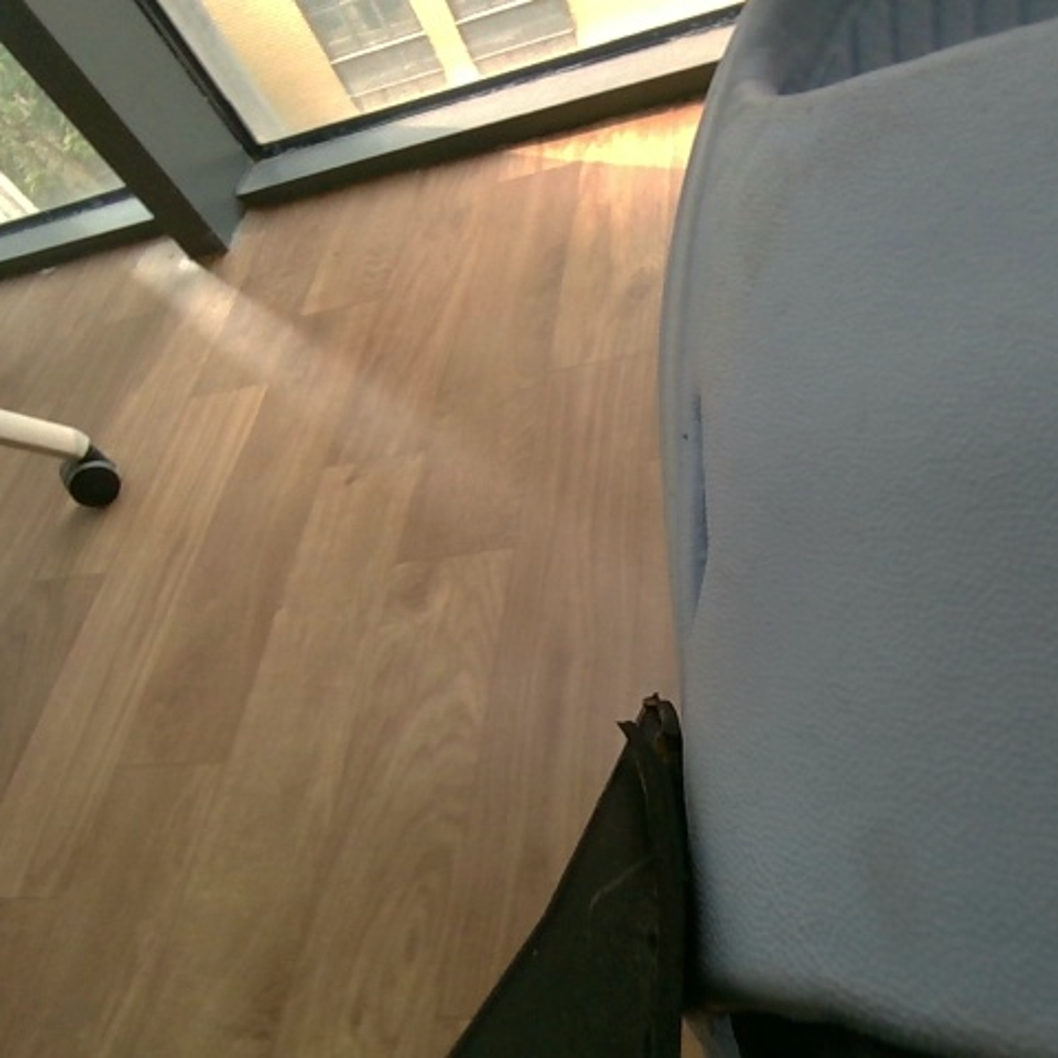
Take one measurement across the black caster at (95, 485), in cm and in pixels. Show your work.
True size ~ 5.6 cm
Edge pixels: (79, 458), (107, 505)
Size in pixels = sqrt((107 - 79)**2 + (505 - 458)**2) = 55 px
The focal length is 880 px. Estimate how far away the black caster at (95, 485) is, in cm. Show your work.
Distance from the camera = focal length * true size / size in pixels = 880 * 5.6 / 55 = 89.6 cm
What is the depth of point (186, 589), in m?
0.809
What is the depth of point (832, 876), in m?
0.067
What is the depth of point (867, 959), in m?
0.064
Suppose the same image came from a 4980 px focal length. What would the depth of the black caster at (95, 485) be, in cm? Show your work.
Distance from the camera = focal length * true size / size in pixels = 4980 * 5.6 / 55 = 507.1 cm
